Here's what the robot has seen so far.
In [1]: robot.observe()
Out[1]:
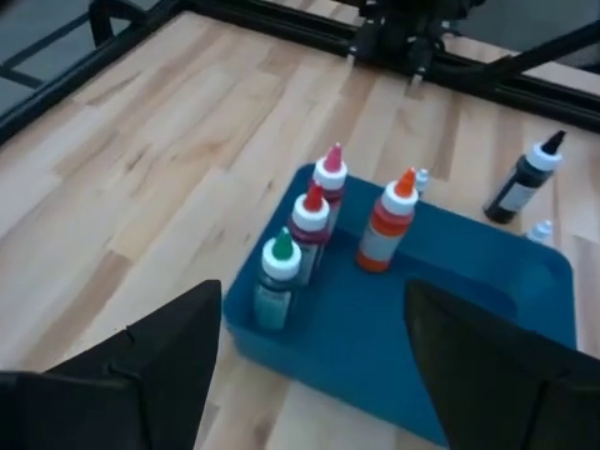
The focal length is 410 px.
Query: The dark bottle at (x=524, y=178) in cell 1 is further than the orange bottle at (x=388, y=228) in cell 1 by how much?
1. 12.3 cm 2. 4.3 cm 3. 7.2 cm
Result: 3
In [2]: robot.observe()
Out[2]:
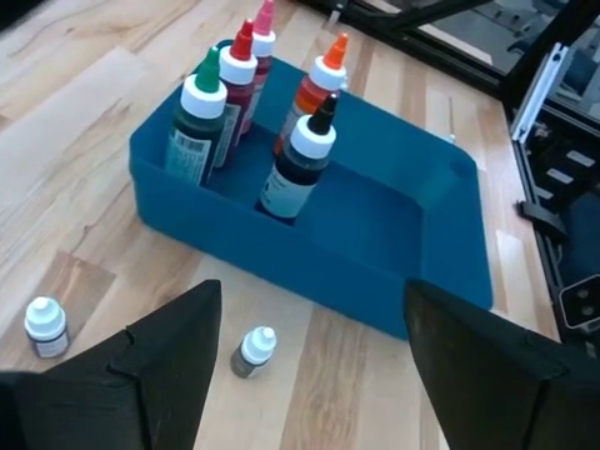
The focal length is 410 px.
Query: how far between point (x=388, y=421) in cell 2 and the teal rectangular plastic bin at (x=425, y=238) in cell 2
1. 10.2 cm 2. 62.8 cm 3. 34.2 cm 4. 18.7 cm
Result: 4
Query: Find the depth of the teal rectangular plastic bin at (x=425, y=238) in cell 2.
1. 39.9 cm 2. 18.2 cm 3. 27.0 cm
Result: 1
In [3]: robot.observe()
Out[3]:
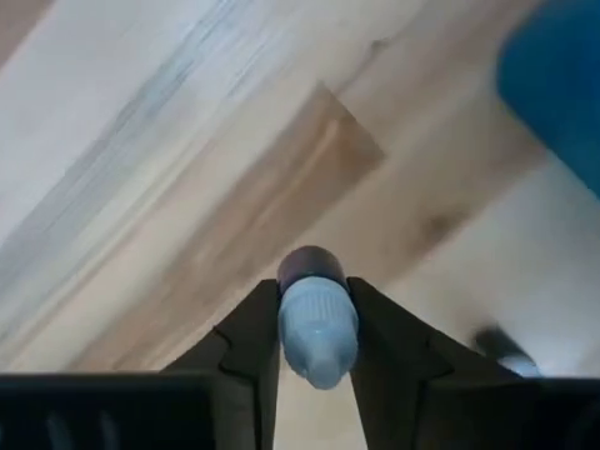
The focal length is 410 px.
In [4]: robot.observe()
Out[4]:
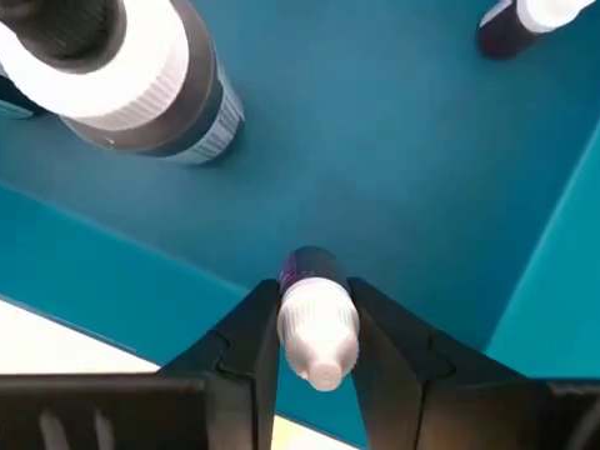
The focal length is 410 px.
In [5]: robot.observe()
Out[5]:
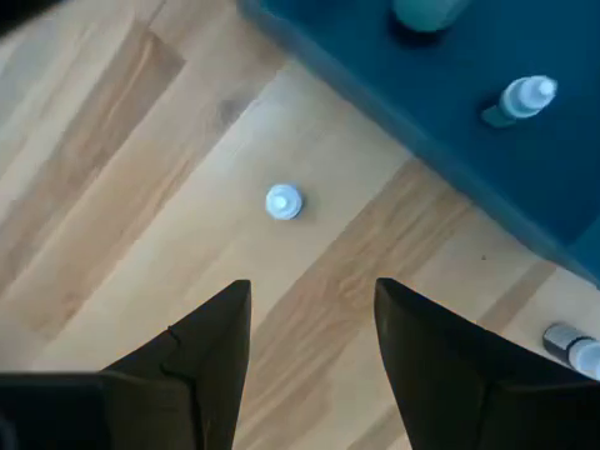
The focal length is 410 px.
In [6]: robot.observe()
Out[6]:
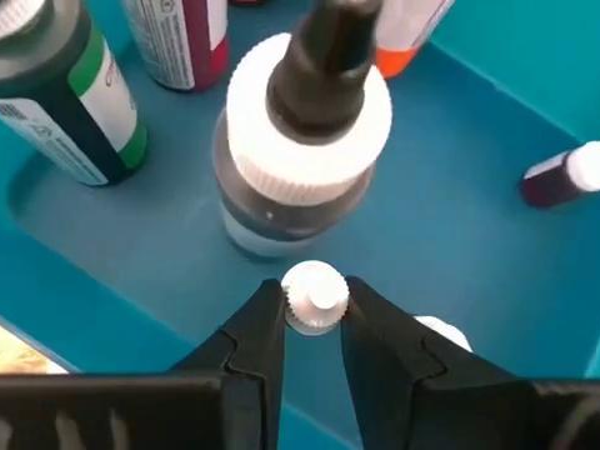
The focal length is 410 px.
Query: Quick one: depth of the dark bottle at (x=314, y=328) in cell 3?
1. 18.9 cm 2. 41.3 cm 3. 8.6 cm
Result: 3
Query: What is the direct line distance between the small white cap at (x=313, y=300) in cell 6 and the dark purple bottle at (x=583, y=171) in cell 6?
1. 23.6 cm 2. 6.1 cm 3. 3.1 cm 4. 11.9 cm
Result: 4
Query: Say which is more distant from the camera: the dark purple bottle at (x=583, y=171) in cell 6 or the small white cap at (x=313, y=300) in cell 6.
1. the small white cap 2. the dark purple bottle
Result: 2
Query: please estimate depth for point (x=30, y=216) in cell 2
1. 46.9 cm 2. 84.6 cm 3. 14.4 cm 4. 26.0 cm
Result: 4
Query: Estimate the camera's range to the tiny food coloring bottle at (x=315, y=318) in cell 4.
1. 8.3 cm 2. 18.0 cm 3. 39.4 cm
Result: 1
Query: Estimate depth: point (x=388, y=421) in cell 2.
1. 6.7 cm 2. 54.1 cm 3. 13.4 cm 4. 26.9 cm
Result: 4
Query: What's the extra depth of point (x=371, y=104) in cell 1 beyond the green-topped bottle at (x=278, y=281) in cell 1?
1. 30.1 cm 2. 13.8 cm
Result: 1
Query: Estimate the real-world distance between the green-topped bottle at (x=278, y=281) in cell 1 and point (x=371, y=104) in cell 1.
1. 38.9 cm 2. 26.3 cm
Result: 1
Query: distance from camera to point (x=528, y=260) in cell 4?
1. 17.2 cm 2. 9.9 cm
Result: 1
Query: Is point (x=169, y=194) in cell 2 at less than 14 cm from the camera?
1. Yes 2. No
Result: 2
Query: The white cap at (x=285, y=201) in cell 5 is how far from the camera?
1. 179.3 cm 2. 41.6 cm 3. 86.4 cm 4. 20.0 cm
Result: 4
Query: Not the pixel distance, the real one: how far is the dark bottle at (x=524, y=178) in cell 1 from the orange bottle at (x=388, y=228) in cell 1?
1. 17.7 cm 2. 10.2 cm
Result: 1
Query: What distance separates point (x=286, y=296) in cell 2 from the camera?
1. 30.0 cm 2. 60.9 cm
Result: 1
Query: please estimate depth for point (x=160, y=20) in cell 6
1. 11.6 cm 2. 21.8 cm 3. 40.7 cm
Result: 1
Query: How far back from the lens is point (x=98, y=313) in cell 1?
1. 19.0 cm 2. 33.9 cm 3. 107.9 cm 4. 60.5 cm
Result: 2
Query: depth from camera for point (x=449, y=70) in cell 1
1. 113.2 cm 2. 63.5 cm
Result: 2
